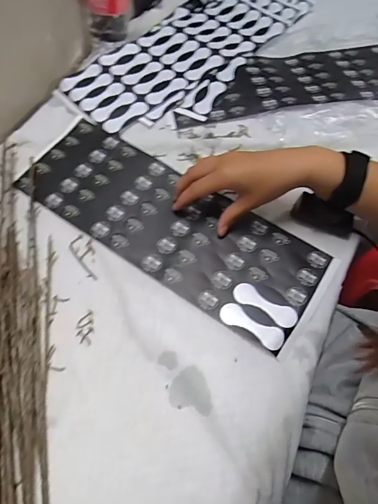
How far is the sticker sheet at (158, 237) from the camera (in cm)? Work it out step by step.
Endpoints: (38, 159), (304, 313)
Real span ≈ 38.5 cm
Span in pixels = √((304 - 38)² + (313 - 159)²) = 307 px
Focal length ≈ 360 px
Distance from the camera = focal length × real span / span in pixels = 360 × 38.5 / 307 = 45.1 cm
